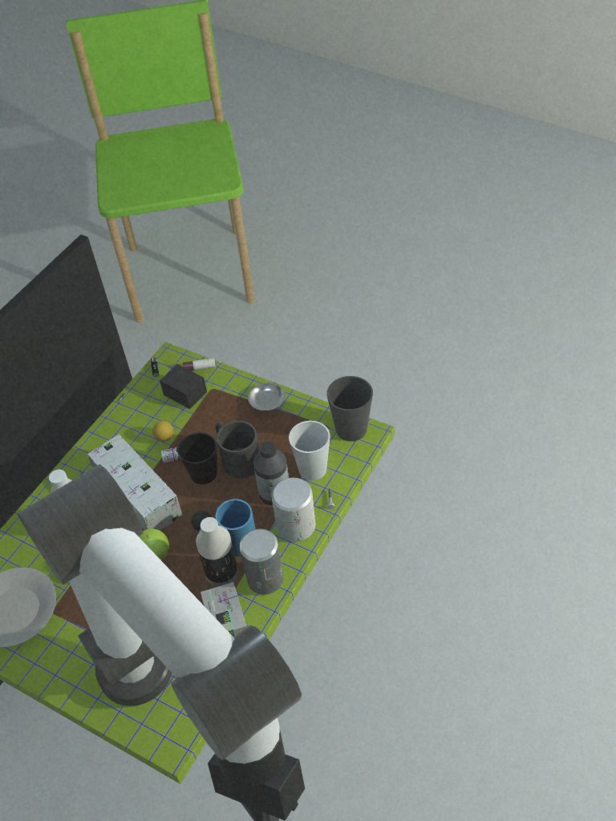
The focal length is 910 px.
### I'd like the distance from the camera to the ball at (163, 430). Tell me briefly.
The ball at (163, 430) sits about 6.0 ft away.

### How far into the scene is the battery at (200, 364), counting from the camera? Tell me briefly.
Depth: 6.5 ft.

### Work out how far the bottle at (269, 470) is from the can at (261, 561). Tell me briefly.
I get 0.7 ft.

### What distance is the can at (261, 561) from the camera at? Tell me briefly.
The can at (261, 561) sits about 5.0 ft away.

